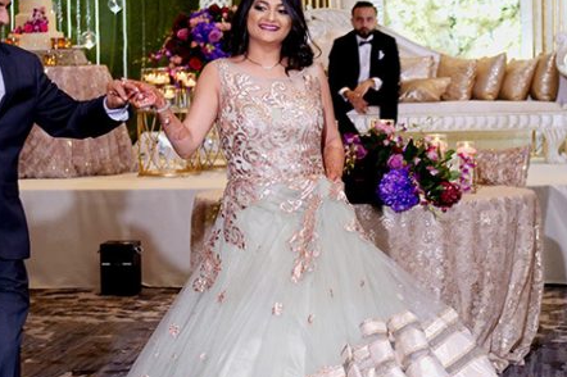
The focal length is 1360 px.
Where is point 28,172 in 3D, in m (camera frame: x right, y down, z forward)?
(-1.90, -0.12, 10.04)

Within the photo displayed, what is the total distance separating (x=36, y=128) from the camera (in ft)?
32.5

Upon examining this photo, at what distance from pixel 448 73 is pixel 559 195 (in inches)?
159

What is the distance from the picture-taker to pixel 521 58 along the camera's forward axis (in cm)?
1469

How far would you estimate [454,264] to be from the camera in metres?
6.28

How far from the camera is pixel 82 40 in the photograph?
1215 centimetres

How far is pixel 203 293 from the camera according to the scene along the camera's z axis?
13.9 feet

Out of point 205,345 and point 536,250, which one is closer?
point 205,345

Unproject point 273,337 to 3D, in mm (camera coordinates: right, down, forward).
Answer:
(-28, 429, 3901)

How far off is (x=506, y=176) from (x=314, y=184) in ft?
8.94

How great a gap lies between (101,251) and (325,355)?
15.5 feet

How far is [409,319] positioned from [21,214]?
1.19 m

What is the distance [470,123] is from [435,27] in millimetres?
3300

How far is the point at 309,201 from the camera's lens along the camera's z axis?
4273 mm

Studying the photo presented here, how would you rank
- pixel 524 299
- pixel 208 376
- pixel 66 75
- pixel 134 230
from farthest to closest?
pixel 66 75 > pixel 134 230 > pixel 524 299 > pixel 208 376

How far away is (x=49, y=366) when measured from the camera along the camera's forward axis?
6330 mm

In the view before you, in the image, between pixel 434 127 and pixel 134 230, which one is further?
pixel 434 127

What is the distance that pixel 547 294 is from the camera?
27.2 ft

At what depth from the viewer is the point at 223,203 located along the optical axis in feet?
14.5

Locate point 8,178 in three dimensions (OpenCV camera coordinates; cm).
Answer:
(-82, -3, 401)

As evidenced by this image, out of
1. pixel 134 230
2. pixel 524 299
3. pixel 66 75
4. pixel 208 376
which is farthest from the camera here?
pixel 66 75

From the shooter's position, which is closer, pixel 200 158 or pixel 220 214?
pixel 220 214

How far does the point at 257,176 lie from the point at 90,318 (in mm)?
3504
